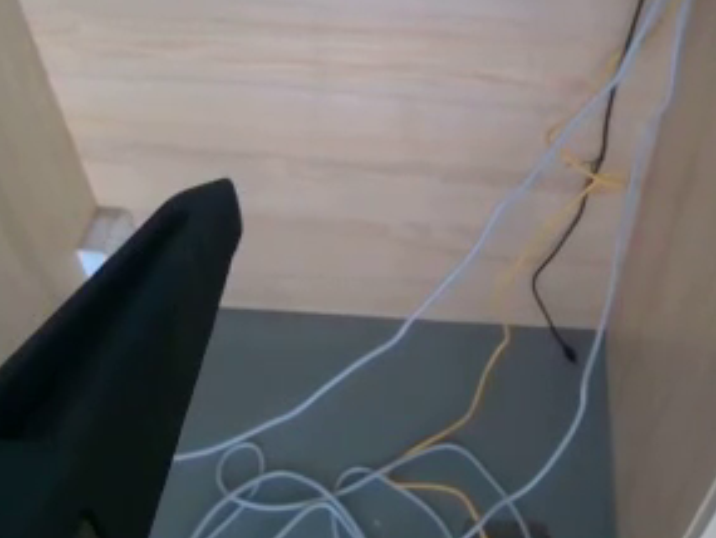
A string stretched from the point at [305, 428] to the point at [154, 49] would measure 51.5 centimeters.
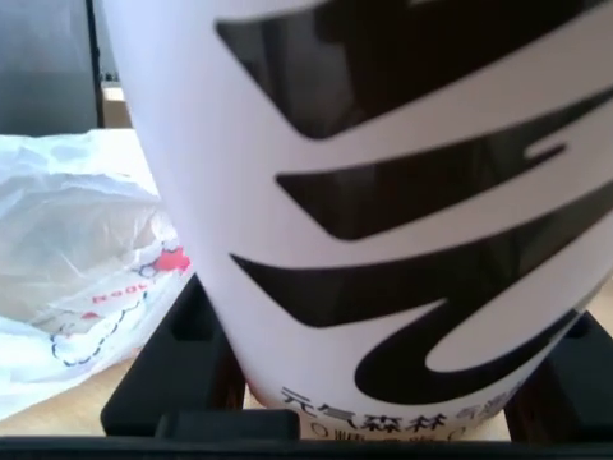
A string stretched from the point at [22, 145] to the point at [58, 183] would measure 5.9 centimeters.
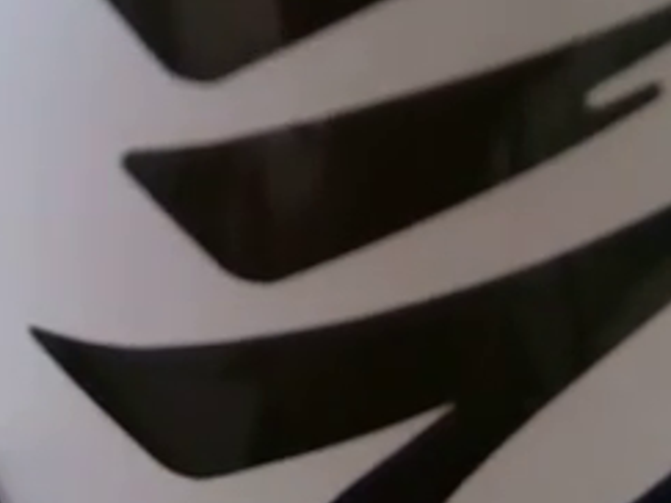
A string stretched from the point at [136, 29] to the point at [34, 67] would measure 0.6 centimeters.
